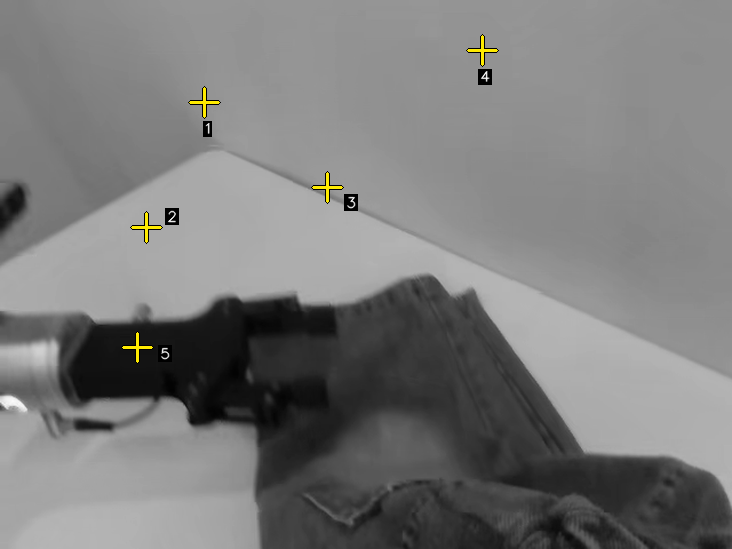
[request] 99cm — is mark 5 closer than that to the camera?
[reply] yes
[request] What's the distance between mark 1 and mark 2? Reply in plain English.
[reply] The distance of mark 1 from mark 2 is about 17.4cm.
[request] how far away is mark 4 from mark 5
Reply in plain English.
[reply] distance from mark 5 to mark 4 is roughly 30.4cm
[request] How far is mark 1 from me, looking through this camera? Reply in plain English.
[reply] Mark 1 sits 87.7cm from the camera.
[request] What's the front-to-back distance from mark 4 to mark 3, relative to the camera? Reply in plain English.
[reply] The offset in depth of mark 3 relative to mark 4 is 29.8cm.
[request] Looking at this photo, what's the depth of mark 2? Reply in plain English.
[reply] The camera sees mark 2 at a depth of 84.2cm.
